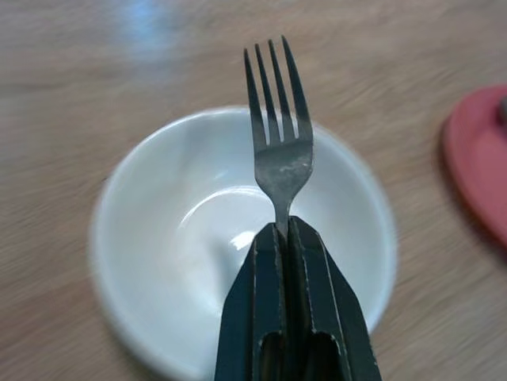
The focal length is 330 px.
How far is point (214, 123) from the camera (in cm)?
18.6
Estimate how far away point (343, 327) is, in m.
0.07
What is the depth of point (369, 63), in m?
0.31
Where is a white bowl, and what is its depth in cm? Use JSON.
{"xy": [182, 209], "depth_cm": 18.4}
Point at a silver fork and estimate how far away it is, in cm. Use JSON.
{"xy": [283, 160], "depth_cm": 12.1}
